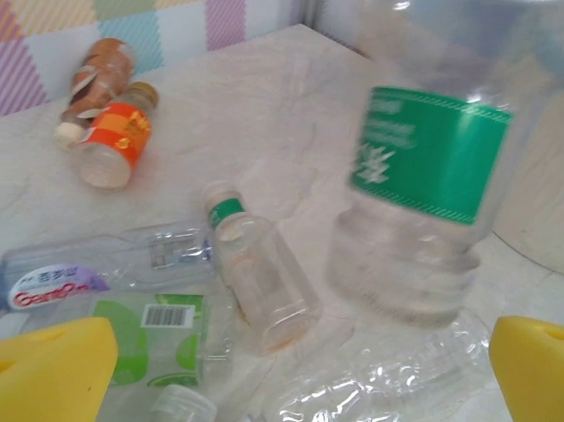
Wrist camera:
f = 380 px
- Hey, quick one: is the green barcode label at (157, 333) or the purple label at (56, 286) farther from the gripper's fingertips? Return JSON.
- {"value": "purple label"}
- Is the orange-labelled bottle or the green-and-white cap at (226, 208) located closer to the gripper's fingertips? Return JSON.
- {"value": "green-and-white cap"}
